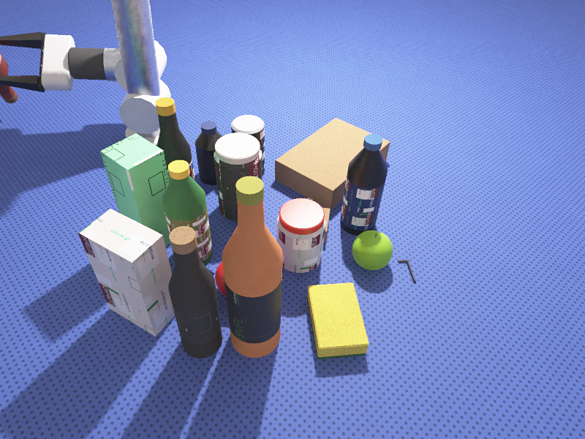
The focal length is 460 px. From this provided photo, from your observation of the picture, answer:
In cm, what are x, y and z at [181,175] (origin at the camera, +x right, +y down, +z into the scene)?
(-16.2, -6.5, 67.1)

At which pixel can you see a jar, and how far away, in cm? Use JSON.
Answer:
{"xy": [234, 166], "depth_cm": 78.3}

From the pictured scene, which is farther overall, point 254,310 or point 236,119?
point 236,119

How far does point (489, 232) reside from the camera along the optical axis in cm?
88.3

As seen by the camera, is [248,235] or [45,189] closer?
[248,235]

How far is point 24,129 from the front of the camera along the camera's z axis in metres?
1.071

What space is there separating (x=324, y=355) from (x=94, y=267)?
35.3 cm

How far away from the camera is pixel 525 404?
2.102 ft

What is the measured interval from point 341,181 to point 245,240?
40.7cm

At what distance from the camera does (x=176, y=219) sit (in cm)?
70.9

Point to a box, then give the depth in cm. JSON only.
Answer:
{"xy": [131, 269], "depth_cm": 58.8}

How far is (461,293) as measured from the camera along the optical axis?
30.56 inches

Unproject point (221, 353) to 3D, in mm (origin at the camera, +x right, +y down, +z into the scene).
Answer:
(-105, 198, 681)

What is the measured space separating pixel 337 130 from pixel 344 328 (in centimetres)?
49.6

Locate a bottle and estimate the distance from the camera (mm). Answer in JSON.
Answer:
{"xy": [364, 187], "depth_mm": 782}

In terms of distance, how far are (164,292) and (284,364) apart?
20.4 cm

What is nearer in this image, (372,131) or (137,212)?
(137,212)

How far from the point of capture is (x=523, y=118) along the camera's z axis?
1.188 metres

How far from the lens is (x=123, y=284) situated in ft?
2.081

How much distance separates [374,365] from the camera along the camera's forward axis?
675 millimetres
